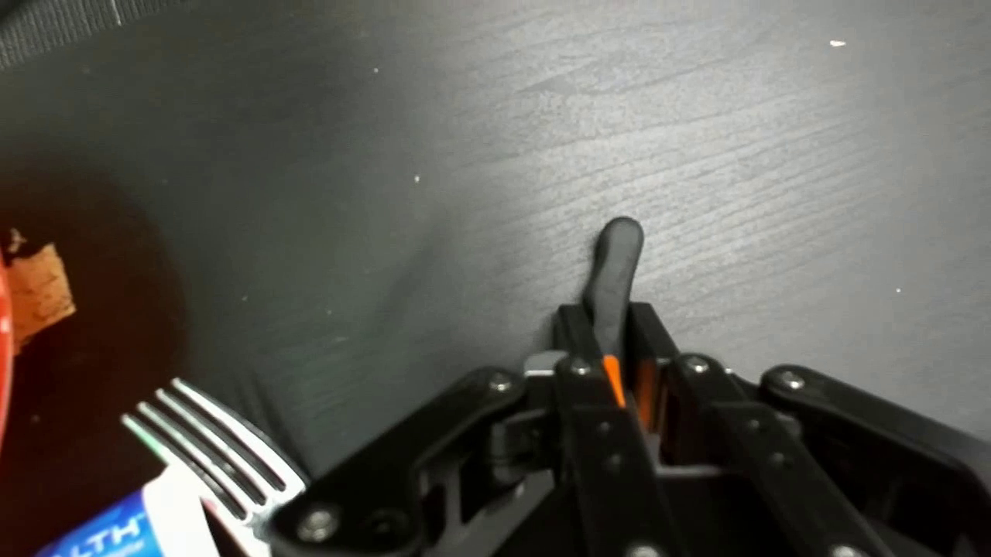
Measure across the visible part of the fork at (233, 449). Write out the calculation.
Physical size ~ 2.3 cm
Endpoints: (196, 485), (256, 428)
Size in the image = sqrt((256 - 196)**2 + (485 - 428)**2) = 83 px
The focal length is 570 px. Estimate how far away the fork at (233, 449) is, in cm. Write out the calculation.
Distance from the camera = focal length * physical size / size in the image = 570 * 2.3 / 83 = 15.8 cm
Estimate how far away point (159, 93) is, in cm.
18.6
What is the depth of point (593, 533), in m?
0.07
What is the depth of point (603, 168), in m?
0.18
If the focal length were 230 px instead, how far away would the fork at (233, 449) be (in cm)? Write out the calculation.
Distance from the camera = focal length * physical size / size in the image = 230 * 2.3 / 83 = 6.4 cm
